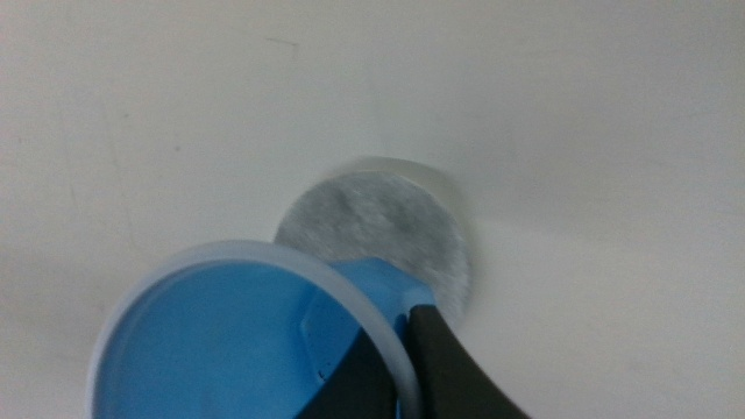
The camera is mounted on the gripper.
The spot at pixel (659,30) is 0 mm above the tabletop.
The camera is 237 mm above the tabletop.
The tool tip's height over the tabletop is 119 mm.
